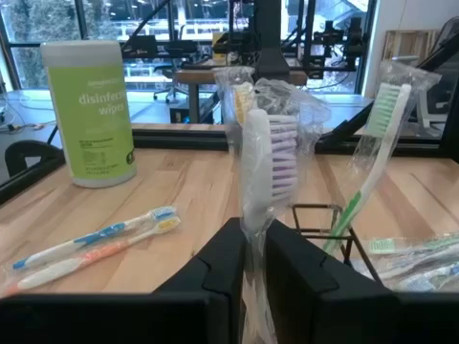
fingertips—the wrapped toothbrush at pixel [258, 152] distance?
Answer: 3 cm.
